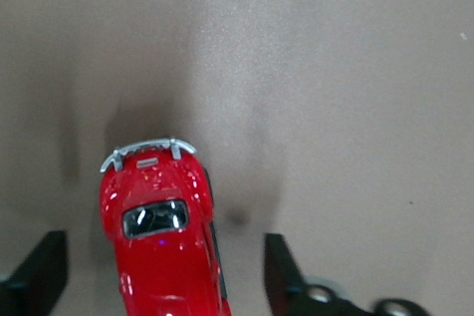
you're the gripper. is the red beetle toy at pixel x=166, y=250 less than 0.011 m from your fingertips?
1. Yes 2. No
2
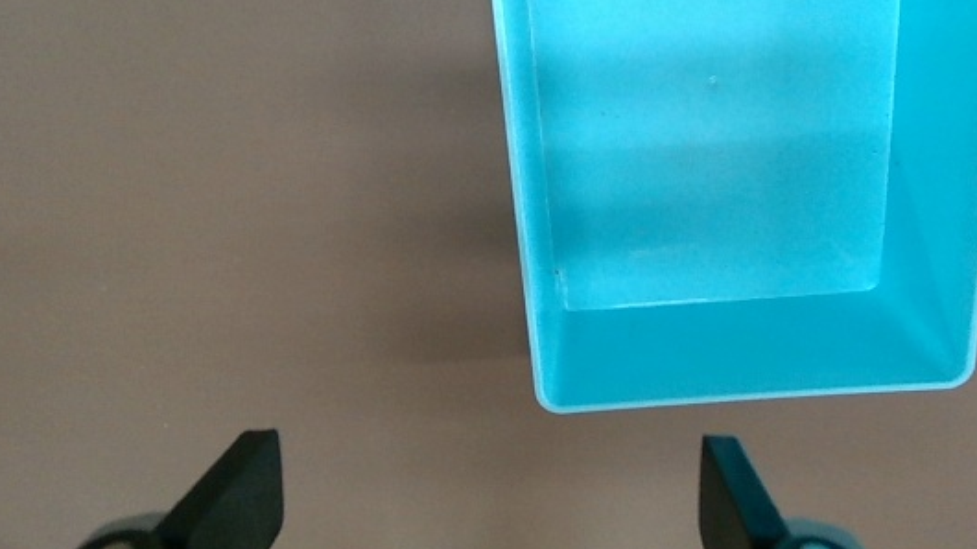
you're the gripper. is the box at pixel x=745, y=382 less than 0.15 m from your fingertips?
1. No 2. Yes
1
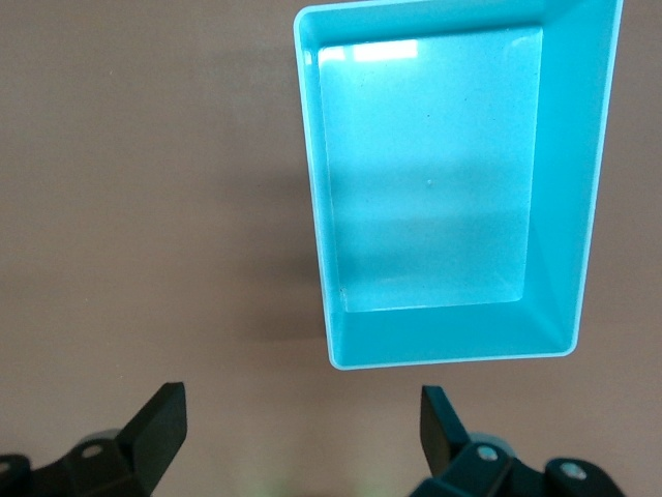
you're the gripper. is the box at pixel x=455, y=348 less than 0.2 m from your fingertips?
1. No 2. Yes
1
